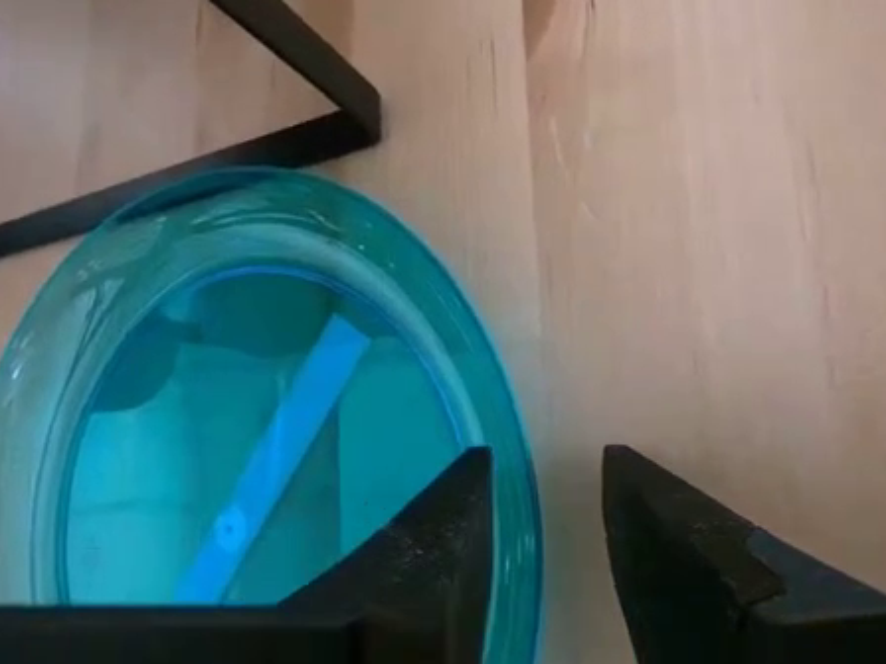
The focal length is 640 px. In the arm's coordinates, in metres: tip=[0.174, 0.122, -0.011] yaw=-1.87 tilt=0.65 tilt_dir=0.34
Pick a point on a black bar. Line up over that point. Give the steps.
Black bar: pixel (329, 137)
Spot straight below the gripper: (571, 467)
Gap right in the picture: about -0.056 m
Gap up in the picture: about 0.075 m
Picture right, in the arm's axes = (cos(yaw), sin(yaw)) = (cos(-1.87), sin(-1.87)) = (-0.295, -0.956)
Picture up, in the arm's axes = (-sin(yaw), cos(yaw)) = (0.956, -0.295)
Move = gap right * picture right + gap up * picture up = -0.056 * (-0.295, -0.956) + 0.075 * (0.956, -0.295) = (0.088, 0.031) m
Goal = tip + move = (0.174, 0.122) + (0.088, 0.031) = (0.262, 0.153) m
Distance to move = sqrt(0.088^2 + 0.031^2) = 0.093 m
Lined up before the move (within 0.02 m)? 0.093 >= 0.02, so no
